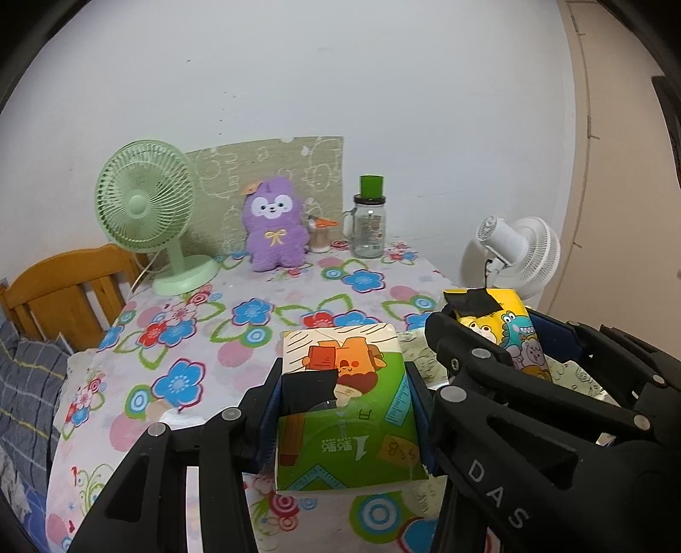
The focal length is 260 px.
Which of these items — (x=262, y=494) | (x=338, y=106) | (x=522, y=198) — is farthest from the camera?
(x=522, y=198)

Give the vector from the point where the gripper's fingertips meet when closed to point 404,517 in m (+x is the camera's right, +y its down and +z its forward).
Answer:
(0.054, 0.159, 0.034)

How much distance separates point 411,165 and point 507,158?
0.405 metres

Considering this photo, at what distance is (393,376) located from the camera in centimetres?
9.6

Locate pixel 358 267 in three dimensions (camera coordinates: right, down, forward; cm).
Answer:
(3.2, -6.4, 56.4)

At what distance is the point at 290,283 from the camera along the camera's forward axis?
0.507m

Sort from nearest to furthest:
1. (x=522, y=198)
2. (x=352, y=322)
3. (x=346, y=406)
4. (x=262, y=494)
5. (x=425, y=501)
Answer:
1. (x=346, y=406)
2. (x=425, y=501)
3. (x=262, y=494)
4. (x=352, y=322)
5. (x=522, y=198)

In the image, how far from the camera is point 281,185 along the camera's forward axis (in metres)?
0.568

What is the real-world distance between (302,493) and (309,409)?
32mm

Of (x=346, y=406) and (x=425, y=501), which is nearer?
(x=346, y=406)

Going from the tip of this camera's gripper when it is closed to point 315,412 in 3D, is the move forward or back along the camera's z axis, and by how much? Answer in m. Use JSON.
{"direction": "back", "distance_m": 0.044}

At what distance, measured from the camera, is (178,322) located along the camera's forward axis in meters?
0.397

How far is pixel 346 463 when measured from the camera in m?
0.074

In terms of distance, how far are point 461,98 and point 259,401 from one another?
0.881 metres

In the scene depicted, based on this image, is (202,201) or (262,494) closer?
(262,494)

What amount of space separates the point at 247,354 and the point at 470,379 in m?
0.323

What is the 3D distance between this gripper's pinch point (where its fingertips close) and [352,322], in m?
0.274

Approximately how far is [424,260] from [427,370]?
398 mm

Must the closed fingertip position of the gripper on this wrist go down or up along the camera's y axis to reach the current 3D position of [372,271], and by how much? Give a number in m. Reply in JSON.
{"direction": "up", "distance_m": 0.089}

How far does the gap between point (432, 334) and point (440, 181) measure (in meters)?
0.725

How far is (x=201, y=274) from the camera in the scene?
0.513 metres

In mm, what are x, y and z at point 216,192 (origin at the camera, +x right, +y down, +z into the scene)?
(-315, -261, 562)

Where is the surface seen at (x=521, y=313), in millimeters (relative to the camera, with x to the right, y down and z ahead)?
(94, 9, 116)

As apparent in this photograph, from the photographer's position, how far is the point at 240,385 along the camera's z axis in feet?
0.970

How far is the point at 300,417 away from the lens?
86 mm

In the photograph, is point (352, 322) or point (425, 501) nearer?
point (425, 501)

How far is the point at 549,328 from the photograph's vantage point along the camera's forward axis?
0.339 feet
